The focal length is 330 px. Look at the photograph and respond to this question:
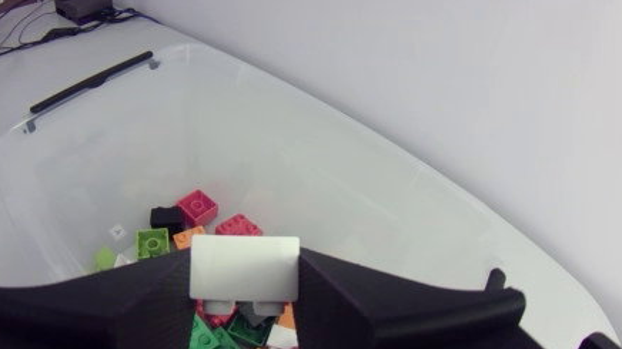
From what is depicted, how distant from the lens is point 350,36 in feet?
1.50

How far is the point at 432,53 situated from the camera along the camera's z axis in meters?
0.40

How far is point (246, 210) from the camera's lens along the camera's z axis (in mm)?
298

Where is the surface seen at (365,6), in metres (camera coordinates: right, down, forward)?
(0.087, -0.236, 0.415)

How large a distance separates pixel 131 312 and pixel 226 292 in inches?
1.89

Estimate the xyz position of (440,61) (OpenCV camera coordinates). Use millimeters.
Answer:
(182, -149, 401)

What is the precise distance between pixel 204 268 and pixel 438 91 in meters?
0.42

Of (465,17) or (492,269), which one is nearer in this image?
(492,269)

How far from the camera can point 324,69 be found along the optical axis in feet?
1.69

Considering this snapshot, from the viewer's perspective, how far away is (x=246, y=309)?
233mm

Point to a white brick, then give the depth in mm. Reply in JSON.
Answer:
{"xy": [244, 268], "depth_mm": 89}

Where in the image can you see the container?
[218,221]

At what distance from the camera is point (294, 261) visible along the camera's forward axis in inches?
3.61

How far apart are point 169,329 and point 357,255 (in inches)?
7.66

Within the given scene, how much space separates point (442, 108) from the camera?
0.43 m

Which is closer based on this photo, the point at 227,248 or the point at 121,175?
the point at 227,248

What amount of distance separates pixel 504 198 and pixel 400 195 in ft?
1.13

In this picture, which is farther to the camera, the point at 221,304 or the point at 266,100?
the point at 266,100

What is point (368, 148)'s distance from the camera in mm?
199
